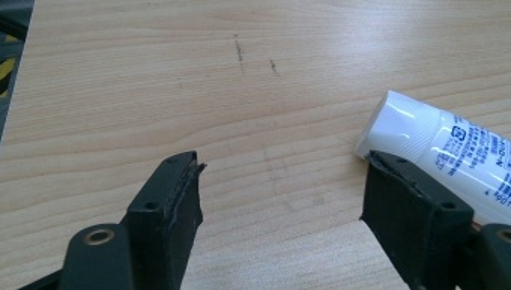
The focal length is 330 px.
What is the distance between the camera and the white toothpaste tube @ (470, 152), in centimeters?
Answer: 14.4 cm.
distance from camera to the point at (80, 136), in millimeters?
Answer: 190 mm.
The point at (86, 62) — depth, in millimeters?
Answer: 226 mm.
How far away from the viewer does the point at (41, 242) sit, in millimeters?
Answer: 152 mm.
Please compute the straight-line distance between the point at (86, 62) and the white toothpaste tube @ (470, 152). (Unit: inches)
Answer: 9.3 in.
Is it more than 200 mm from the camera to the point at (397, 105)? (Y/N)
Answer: N.
